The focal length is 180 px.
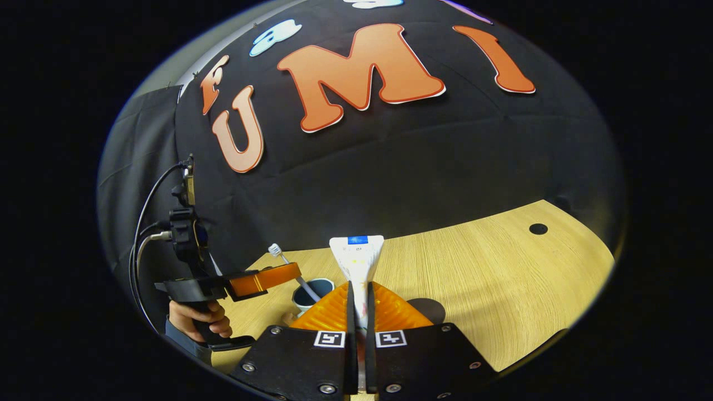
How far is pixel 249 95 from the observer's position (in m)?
0.36

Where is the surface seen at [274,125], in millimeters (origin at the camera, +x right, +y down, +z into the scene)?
(-214, -224, 398)

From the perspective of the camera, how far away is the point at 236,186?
0.49 m

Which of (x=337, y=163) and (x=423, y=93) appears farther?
(x=337, y=163)

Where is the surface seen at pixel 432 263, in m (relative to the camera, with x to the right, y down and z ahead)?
(0.155, 0.144, 0.319)

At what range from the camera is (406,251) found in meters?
0.39

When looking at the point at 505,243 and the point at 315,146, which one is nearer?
the point at 505,243

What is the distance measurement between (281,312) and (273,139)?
0.48 metres

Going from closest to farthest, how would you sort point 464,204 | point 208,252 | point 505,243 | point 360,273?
point 360,273, point 505,243, point 464,204, point 208,252

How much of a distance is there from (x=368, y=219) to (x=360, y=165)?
0.516 ft

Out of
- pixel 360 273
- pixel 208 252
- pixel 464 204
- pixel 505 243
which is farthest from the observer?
pixel 208 252

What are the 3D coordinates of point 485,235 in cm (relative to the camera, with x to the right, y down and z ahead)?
(29.7, 8.9, 32.5)

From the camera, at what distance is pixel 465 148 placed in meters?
0.32

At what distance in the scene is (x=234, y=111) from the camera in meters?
0.40

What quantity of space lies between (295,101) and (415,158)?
1.064 ft

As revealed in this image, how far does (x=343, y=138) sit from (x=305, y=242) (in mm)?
378

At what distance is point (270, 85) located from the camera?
341 millimetres

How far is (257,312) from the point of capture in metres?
0.29

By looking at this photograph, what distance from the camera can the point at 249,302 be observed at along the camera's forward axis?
1.067 ft

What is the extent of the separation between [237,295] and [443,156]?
1.493ft

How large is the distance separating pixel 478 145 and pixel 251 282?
49.2cm

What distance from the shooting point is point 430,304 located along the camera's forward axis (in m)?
0.22
